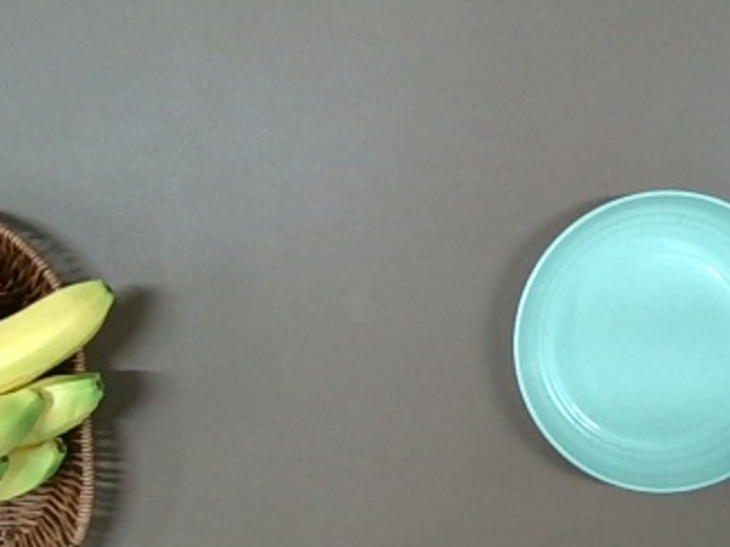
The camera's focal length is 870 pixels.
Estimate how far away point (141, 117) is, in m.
0.571
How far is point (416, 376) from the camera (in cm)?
58.9
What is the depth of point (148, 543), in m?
0.596
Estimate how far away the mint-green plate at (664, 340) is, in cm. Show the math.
Actual size ≈ 20.0 cm
Edges: (665, 190), (665, 492)
Size in pixels = 492 - 190 = 302 px
Depth = focal length × actual size / size in pixels = 870 × 20.0 / 302 = 57.6 cm
